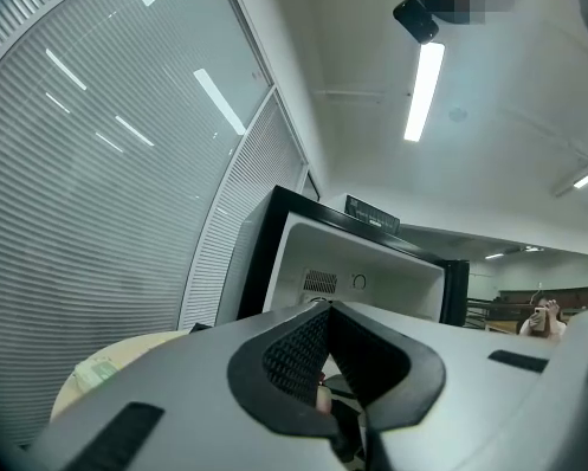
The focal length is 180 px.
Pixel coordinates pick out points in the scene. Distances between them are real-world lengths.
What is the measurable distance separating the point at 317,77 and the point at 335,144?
4.154 feet

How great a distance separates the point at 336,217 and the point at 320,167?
2.539 meters

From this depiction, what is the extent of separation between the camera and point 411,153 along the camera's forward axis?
230.8 cm

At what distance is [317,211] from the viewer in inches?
7.85

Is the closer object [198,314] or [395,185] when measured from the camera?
[198,314]

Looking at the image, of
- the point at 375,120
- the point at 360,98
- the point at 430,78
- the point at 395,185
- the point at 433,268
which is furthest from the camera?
the point at 395,185

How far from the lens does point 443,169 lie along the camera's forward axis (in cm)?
220.0

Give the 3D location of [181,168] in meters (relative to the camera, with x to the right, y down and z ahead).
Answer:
(-0.546, -0.302, 0.770)

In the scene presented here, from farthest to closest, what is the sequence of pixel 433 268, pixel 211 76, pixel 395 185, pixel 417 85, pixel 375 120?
pixel 395 185 → pixel 375 120 → pixel 417 85 → pixel 211 76 → pixel 433 268

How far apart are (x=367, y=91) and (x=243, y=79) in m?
1.767

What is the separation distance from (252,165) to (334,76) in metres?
1.783

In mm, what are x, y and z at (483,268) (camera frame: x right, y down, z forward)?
(4422, 947, 2865)

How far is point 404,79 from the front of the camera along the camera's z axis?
4.530ft

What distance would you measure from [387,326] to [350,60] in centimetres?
256.6

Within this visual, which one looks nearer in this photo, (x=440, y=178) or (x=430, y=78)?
(x=430, y=78)

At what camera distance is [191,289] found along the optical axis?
0.925 metres

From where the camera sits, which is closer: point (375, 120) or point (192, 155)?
point (192, 155)

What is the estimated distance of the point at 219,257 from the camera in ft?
3.598

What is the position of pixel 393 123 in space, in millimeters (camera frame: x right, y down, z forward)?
(1390, -1603, 2002)

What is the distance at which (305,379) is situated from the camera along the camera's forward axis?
0.088 m

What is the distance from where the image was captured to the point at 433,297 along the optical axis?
316mm

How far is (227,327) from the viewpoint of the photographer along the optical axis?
0.273ft

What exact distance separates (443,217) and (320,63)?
2.866 meters
